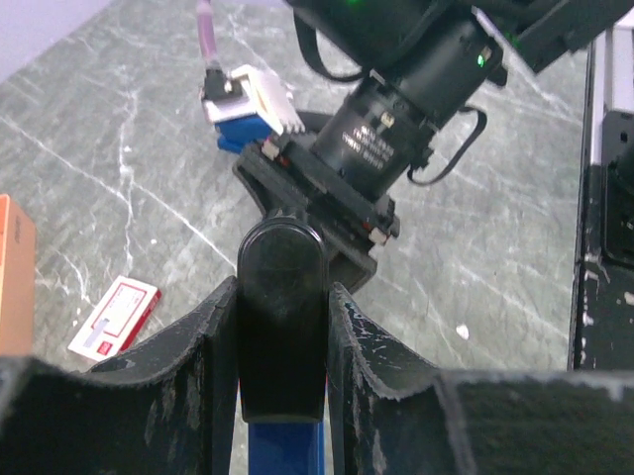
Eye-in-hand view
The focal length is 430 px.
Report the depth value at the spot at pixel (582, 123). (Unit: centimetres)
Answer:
45.4 centimetres
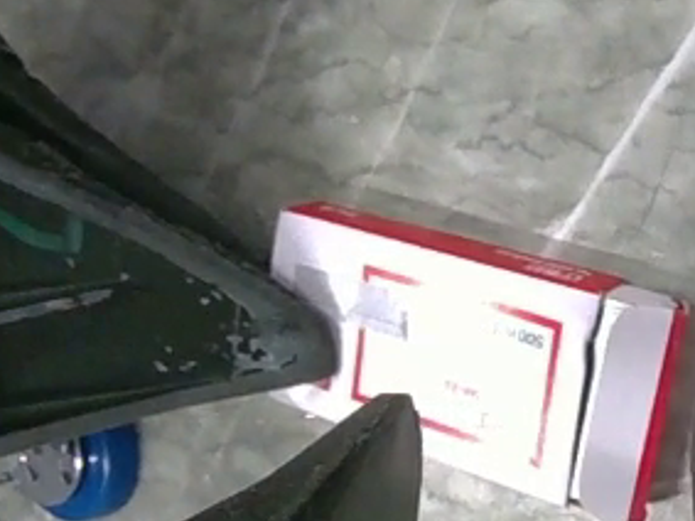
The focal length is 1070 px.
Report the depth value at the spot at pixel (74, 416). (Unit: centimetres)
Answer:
20.7 centimetres
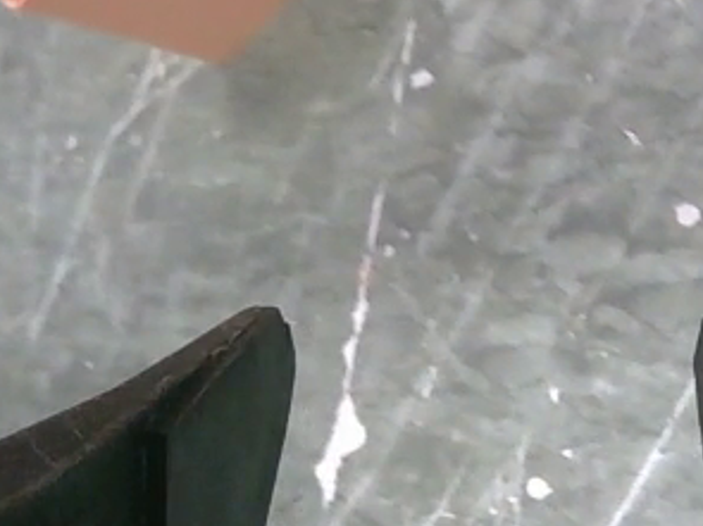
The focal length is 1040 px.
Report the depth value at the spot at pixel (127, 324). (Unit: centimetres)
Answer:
45.8 centimetres
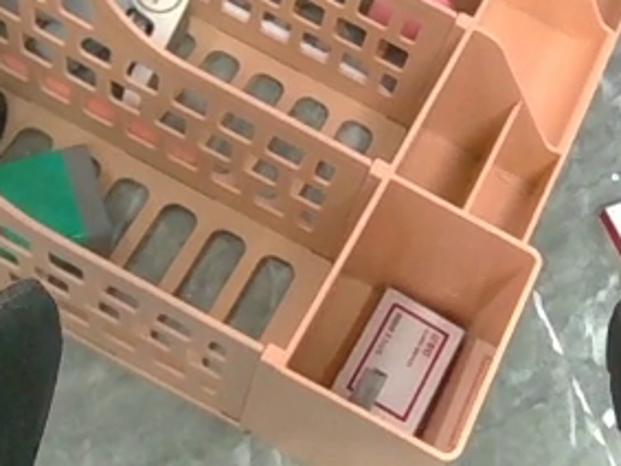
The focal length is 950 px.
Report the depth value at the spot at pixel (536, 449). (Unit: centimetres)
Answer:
39.5 centimetres
